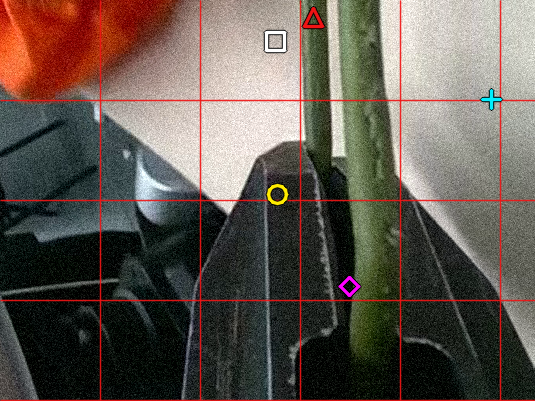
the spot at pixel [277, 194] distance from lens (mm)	73
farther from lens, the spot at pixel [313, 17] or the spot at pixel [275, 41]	spot at pixel [275, 41]
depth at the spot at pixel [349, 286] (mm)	65
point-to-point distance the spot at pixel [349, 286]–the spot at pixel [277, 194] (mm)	14
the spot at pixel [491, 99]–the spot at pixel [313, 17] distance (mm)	37
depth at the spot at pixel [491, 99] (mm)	100
